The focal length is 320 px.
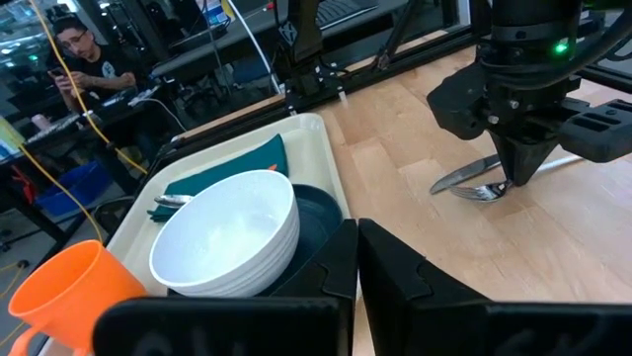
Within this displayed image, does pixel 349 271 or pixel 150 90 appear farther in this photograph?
pixel 150 90

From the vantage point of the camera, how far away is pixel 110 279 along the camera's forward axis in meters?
0.32

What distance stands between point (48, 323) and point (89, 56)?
2.17 m

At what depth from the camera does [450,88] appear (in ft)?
0.88

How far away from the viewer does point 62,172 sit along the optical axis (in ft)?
9.92

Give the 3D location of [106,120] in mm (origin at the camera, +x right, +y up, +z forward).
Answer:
(-1152, 330, 1715)

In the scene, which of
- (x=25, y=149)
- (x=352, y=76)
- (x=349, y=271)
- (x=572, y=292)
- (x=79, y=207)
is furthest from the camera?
(x=79, y=207)

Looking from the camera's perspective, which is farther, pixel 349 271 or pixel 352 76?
pixel 352 76

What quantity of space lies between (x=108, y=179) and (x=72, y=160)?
64.4 centimetres

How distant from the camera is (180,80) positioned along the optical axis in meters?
0.97

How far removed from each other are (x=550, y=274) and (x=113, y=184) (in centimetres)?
345.4

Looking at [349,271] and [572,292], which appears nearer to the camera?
[349,271]

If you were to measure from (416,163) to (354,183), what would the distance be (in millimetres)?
82

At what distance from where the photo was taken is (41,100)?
10.183 feet

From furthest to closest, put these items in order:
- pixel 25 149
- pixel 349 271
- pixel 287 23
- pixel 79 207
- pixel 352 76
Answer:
pixel 79 207 > pixel 25 149 > pixel 352 76 > pixel 287 23 > pixel 349 271

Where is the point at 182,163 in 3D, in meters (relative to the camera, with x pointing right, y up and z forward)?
(-0.268, 0.034, 0.624)

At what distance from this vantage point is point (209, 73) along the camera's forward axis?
0.98 meters

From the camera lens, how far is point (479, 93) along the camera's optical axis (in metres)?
0.24

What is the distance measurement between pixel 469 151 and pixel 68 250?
0.47 metres

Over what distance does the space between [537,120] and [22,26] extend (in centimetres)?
409.1

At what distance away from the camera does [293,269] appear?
310 mm

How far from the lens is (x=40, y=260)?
2.41 metres

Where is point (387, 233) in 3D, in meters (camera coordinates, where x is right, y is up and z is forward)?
(0.020, -0.015, 0.093)
